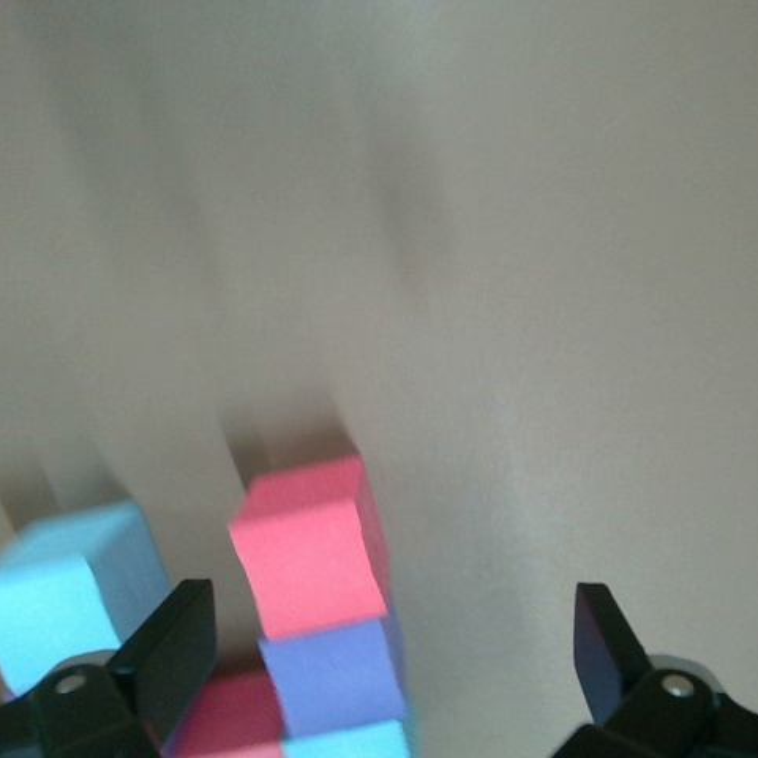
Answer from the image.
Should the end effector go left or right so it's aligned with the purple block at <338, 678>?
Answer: left
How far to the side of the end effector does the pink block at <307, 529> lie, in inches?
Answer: 1.8 in left, roughly.
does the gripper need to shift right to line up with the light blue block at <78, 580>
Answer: No
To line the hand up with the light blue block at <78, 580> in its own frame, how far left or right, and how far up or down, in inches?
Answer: The gripper should go 6.0 in left and 1.4 in down.
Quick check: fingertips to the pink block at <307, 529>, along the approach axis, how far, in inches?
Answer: Around 4.3 in forward.
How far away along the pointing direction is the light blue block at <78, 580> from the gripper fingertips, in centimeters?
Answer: That'd be 10.9 cm.
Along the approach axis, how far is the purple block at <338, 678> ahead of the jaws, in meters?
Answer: Approx. 0.122 m.
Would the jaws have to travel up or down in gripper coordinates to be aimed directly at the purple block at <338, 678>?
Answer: To aim directly at the purple block at <338, 678>, the end effector must shift, in its own frame, down.
